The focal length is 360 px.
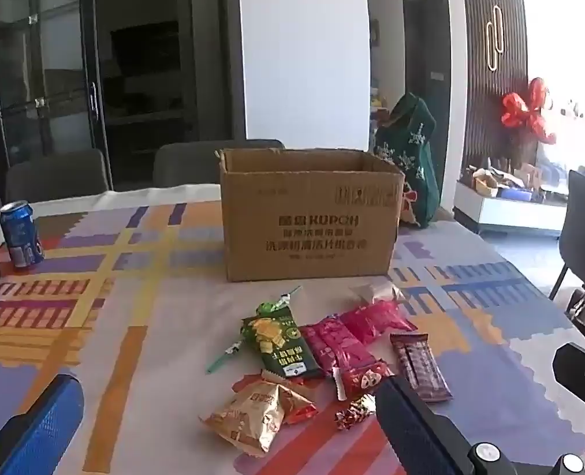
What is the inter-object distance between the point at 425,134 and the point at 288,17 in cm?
114.1

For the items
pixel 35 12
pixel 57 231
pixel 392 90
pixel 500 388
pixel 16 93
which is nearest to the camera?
pixel 500 388

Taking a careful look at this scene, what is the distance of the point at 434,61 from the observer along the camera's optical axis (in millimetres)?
3015

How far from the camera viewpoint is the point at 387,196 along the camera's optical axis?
44.1cm

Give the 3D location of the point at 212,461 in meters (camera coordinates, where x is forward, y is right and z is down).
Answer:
(0.222, -0.055, 0.167)

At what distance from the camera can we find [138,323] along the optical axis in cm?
36.9

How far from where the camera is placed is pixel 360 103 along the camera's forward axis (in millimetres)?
1622

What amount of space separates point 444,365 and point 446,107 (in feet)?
10.322

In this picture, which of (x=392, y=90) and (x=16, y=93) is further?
(x=392, y=90)

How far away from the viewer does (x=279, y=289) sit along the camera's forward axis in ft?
1.488

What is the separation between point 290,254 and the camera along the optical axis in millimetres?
457

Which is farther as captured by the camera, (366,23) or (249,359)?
(366,23)

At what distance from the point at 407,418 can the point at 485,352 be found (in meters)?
0.336

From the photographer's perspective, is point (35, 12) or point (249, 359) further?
point (35, 12)

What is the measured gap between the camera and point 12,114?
1440 mm

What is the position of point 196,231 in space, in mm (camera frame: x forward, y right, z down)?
(617, -171, -12)

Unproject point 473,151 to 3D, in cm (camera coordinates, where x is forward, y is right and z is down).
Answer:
(254.5, 147.8, -71.1)

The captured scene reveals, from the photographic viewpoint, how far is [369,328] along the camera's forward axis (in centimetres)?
35.6

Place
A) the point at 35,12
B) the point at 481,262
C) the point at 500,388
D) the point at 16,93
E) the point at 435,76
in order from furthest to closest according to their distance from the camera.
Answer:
the point at 435,76, the point at 16,93, the point at 35,12, the point at 481,262, the point at 500,388

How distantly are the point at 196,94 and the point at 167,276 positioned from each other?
149.4 centimetres

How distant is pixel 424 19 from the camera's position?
2913 millimetres

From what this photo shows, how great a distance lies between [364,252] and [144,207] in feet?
1.694

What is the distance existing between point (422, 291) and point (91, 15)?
1.867 metres
